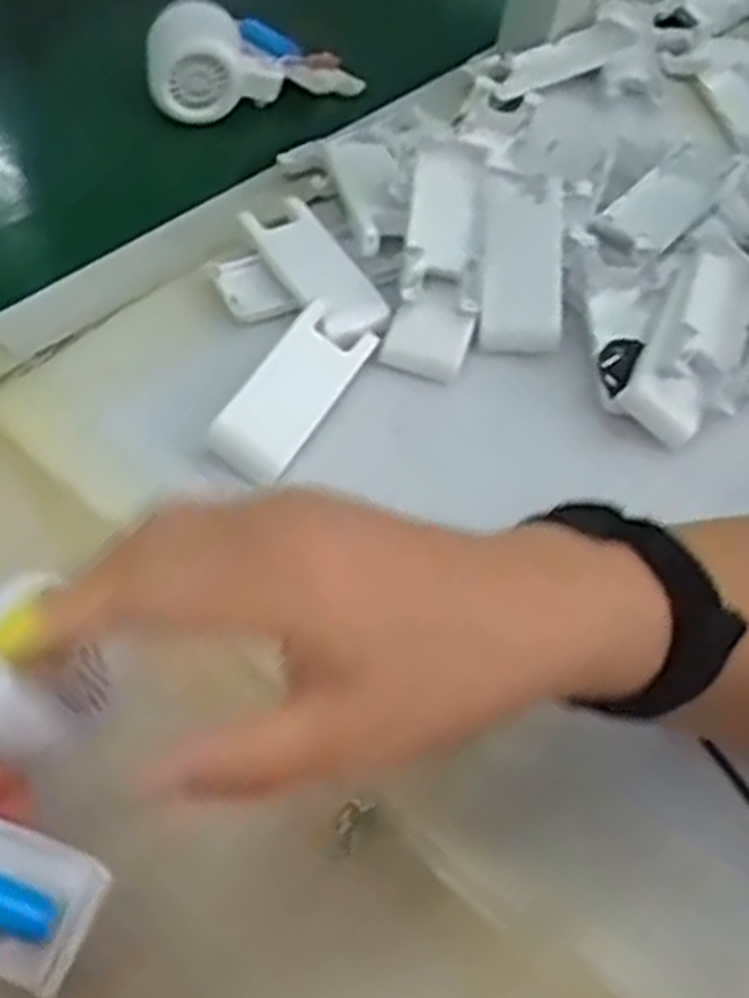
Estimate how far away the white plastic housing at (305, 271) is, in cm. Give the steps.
Endpoints: (245, 211), (354, 342)
Real span ≈ 8.9 cm
Span in the image = √((354 - 245)² + (342 - 211)²) = 170 px
Focal length ≈ 1060 px
Depth = focal length × real span / span in the image = 1060 × 8.9 / 170 = 55.5 cm
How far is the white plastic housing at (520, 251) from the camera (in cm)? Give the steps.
Endpoints: (525, 182), (518, 353)
Real span ≈ 8.8 cm
Span in the image = √((525 - 518)² + (353 - 182)²) = 171 px
Depth = focal length × real span / span in the image = 1060 × 8.8 / 171 = 54.5 cm
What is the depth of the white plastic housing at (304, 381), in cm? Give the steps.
Endpoints: (369, 331), (254, 484)
Real span ≈ 9.2 cm
Span in the image = √((369 - 254)² + (484 - 331)²) = 191 px
Depth = focal length × real span / span in the image = 1060 × 9.2 / 191 = 51.1 cm
